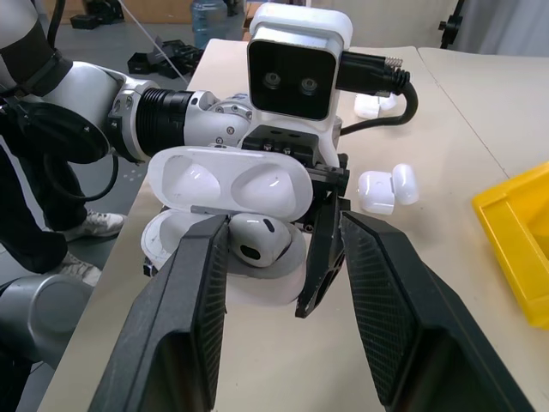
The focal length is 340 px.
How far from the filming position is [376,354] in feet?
0.24

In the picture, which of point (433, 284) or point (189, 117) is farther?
point (189, 117)

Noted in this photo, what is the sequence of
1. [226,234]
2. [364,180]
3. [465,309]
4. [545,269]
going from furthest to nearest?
[364,180]
[545,269]
[226,234]
[465,309]

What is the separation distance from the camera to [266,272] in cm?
10.5

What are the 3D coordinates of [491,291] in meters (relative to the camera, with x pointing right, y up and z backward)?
(0.182, -0.070, -0.274)

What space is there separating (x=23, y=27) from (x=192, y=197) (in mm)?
219

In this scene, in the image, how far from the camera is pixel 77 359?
0.23 meters

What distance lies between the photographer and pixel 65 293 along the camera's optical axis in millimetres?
382

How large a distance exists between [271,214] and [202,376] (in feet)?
0.17

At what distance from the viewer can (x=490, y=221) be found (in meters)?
0.28

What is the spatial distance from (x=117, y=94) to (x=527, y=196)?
0.35m

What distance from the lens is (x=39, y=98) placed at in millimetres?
247

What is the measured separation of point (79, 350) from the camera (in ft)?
0.76

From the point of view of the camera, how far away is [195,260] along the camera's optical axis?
2.80 inches

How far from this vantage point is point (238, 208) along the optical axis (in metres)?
0.11

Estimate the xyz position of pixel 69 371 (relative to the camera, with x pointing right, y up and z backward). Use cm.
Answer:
(-13.0, -10.9, -22.2)

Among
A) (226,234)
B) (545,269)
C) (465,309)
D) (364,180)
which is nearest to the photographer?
(465,309)

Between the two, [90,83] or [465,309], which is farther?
[90,83]

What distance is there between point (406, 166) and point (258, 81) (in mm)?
211

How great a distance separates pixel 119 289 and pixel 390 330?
246mm

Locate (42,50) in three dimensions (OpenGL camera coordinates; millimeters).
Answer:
(-164, 113, -245)

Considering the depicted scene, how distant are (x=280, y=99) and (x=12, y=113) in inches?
8.18
